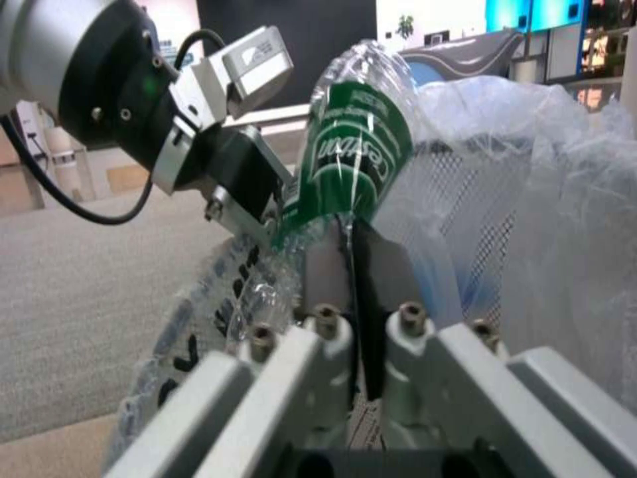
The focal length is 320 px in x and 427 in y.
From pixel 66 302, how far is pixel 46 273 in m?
0.37

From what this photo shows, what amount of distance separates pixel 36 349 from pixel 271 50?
1121 mm

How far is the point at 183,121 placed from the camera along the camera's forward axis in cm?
18.2

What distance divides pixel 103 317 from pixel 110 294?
14.6 centimetres

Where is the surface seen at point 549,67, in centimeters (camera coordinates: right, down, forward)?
(449.4, -248.4, 627.2)

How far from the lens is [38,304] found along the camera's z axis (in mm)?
1168

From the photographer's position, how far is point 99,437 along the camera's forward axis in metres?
0.63

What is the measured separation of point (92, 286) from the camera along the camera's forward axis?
48.86 inches

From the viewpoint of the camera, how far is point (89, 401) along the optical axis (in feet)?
2.40

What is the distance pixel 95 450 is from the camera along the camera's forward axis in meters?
0.61

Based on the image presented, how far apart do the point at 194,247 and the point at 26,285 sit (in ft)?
2.19

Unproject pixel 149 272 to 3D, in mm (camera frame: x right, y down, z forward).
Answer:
(-666, 102, 1281)

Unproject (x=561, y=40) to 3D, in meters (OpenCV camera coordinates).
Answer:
(4.605, -2.806, 6.116)

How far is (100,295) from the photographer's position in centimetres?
116.9

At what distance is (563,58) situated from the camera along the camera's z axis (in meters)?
6.18

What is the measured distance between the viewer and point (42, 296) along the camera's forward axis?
48.35 inches
